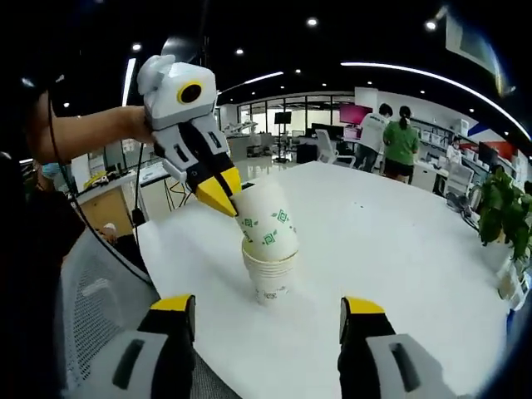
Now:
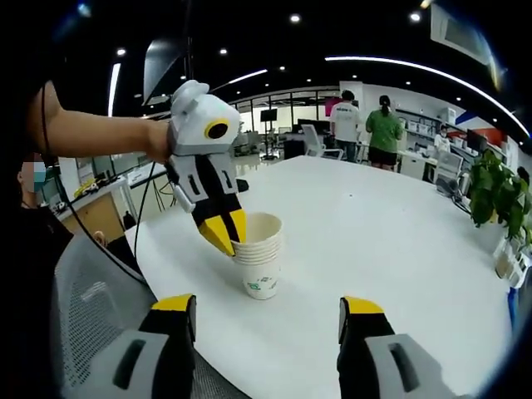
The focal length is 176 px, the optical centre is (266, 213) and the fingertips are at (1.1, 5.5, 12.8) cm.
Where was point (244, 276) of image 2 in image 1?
[252, 285]
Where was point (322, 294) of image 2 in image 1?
[329, 303]
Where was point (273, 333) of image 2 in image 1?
[276, 341]
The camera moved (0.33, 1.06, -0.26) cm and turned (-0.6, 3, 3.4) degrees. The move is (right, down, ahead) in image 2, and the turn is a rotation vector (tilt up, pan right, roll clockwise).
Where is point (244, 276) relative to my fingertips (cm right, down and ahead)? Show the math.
Same point in image 1: (252, 285)
Lens distortion: small
Corrected for the turn = (252, 285) rotated by (0.6, -3, -3.4) degrees = (247, 284)
Disparity in y = 284 - 276 = 8 px, too small to triangulate
Depth by eye ~ 21.7 cm
Right of the camera ~ -2.8 cm
Down from the camera ~ 8.2 cm
From the fingertips = (right, down, depth) - fingertips = (-2.8, 8.2, 21.7) - (1.1, 5.5, 12.8) = (-3.9, 2.7, 8.9) cm
If I closed now, would that point be between the fingertips? no
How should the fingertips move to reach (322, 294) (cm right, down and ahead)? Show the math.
Same point in image 1: (329, 303)
Lens distortion: too large to triangulate
Depth by eye ~ 24.5 cm
Right of the camera ~ 8.8 cm
Down from the camera ~ 12.7 cm
From the fingertips = (right, down, depth) - fingertips = (8.8, 12.7, 24.5) - (1.1, 5.5, 12.8) = (7.7, 7.2, 11.7) cm
If I closed now, would that point be between the fingertips? no
